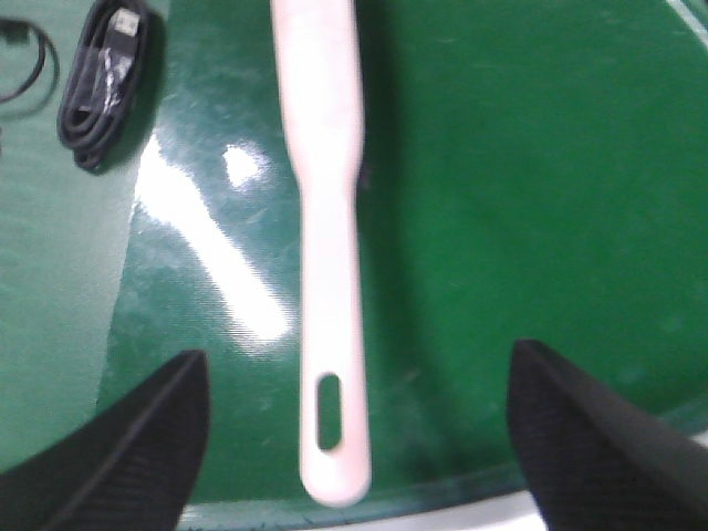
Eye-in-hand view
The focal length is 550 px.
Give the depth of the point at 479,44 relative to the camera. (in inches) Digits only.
12.1
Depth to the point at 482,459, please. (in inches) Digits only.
10.8
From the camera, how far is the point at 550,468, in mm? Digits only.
95
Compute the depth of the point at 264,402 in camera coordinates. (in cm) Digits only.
28.7
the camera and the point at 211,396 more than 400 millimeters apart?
Nope.
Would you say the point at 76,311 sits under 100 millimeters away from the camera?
Nope.
